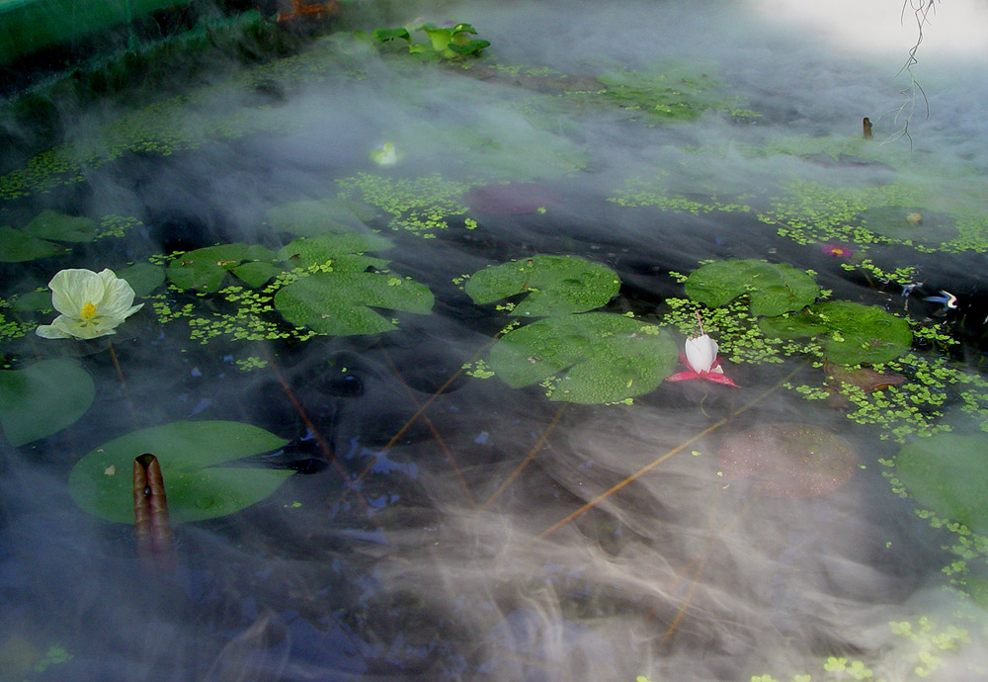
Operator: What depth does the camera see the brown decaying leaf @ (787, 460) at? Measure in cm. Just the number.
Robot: 76.5
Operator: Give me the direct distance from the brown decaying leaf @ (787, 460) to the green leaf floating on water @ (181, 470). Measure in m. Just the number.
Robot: 0.452
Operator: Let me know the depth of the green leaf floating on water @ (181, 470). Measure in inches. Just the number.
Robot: 29.2
